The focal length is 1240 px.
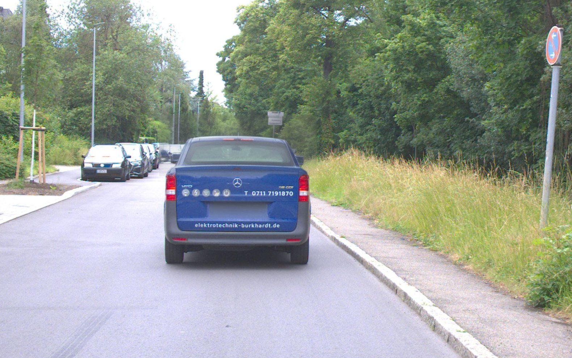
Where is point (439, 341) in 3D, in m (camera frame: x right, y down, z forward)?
(1.31, 1.38, 10.57)

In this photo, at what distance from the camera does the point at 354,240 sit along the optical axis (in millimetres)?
21577

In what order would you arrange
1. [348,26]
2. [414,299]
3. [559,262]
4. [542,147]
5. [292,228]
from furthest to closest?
1. [348,26]
2. [542,147]
3. [292,228]
4. [414,299]
5. [559,262]

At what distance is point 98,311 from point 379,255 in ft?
20.8

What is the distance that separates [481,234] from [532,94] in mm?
19172

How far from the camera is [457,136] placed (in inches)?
2264

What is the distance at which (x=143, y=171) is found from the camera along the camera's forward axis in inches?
2078

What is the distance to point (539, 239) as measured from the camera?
13.8 metres

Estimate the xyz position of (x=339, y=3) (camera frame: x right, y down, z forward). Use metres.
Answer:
(2.87, -9.30, 66.16)

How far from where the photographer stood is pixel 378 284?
49.2 feet

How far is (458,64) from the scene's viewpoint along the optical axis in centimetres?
4914

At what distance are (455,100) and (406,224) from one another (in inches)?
1065

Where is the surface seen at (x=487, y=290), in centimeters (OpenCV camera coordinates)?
(228, 125, 1399)

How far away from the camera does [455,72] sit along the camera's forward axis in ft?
164

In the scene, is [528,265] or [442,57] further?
[442,57]

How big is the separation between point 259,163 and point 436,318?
428cm

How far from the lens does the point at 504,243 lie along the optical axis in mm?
15109

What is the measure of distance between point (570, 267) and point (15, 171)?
1299 inches

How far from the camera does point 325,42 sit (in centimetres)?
6671

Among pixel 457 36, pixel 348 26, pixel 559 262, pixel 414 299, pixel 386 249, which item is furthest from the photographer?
pixel 348 26

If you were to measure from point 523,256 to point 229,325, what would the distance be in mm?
3771

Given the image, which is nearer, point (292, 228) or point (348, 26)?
point (292, 228)

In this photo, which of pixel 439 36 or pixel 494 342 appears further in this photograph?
pixel 439 36
